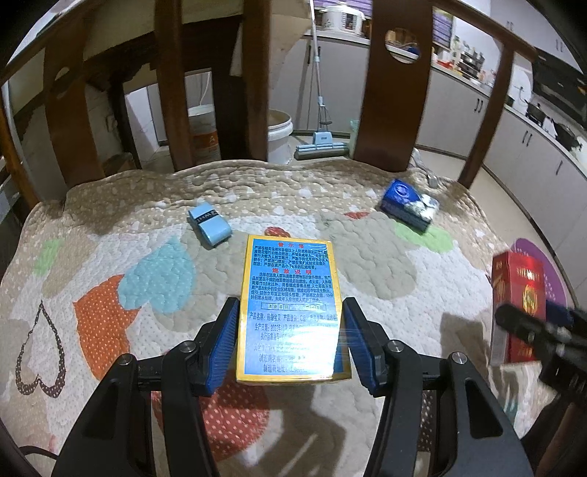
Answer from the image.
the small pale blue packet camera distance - 22.4 cm
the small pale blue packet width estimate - 3.1 cm
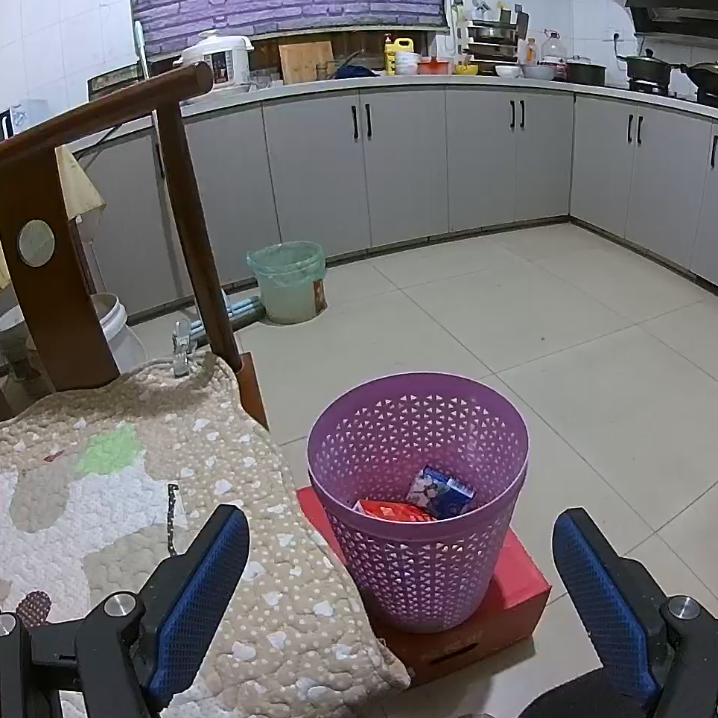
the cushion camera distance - 34.4 cm
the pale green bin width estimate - 22.9 cm
